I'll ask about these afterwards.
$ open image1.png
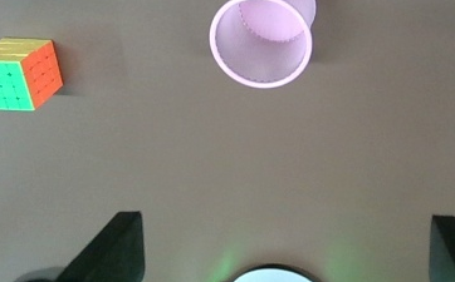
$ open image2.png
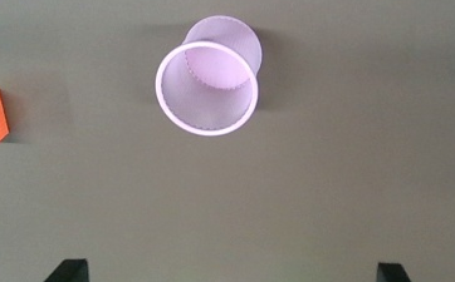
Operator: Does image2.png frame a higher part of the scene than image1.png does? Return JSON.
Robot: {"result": "yes"}
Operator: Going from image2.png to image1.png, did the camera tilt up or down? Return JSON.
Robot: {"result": "down"}
